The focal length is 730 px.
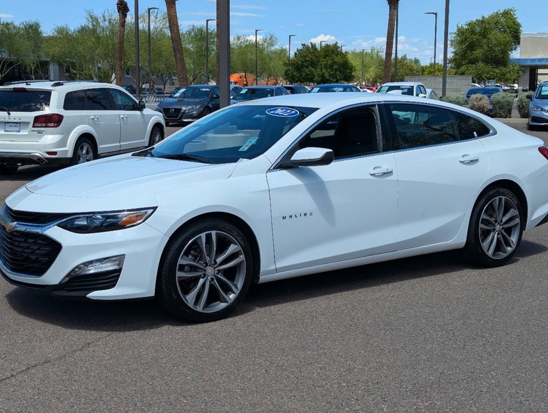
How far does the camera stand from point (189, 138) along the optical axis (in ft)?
20.8

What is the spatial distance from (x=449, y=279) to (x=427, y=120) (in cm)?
140

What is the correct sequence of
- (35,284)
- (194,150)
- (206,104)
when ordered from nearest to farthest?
(35,284) < (194,150) < (206,104)

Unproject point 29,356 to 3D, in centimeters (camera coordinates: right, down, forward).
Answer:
(-152, 93, 451)

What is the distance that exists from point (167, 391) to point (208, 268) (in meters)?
1.24

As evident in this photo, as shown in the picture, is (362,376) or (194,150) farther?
(194,150)

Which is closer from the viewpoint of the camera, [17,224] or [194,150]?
[17,224]

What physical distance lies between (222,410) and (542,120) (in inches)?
947

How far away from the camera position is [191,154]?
597cm

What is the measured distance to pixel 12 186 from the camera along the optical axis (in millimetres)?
12767

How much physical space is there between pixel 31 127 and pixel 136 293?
9120mm

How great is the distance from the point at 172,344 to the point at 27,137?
30.8 feet

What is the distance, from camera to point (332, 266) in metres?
5.72

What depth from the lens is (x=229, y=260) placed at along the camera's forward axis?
205 inches

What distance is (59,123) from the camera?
13.1m

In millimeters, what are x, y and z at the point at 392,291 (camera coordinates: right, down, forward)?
(966, 696, 5968)

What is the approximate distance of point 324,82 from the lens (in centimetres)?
6983

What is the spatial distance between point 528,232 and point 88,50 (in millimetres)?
69170

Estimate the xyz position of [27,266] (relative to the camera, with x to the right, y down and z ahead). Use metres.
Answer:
(-1.70, 0.41, 5.00)

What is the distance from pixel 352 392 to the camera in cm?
401

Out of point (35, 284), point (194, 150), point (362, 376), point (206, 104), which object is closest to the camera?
point (362, 376)

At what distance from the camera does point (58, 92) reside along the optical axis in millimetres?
13185
